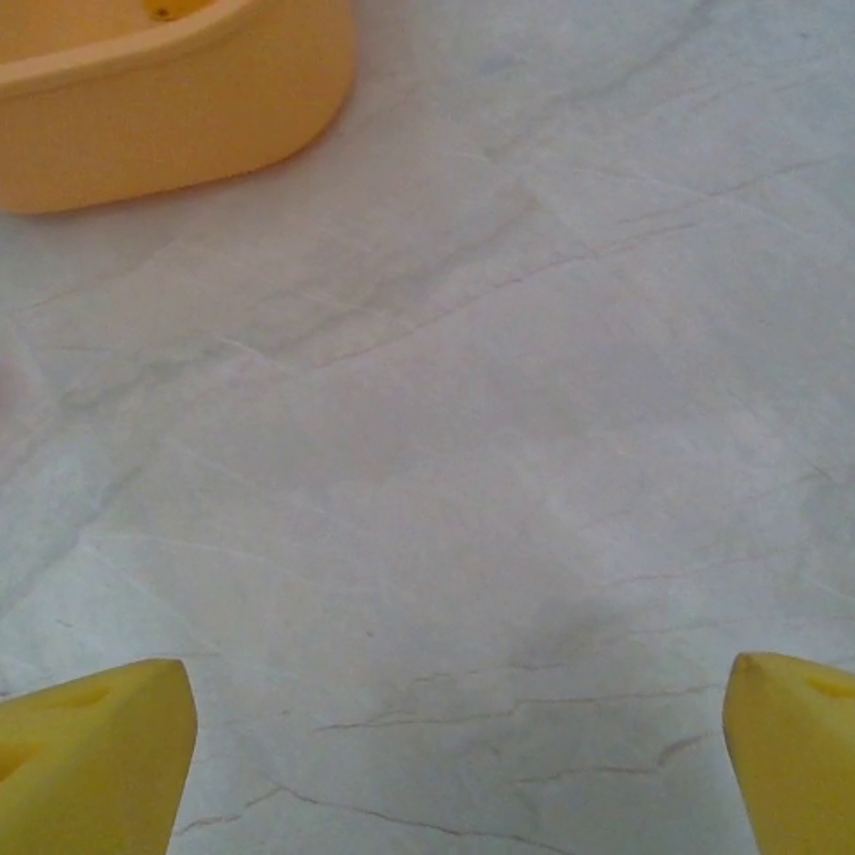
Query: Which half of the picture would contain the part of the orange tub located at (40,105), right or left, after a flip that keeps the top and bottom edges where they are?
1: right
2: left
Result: 1
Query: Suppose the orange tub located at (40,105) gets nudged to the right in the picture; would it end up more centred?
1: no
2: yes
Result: 2
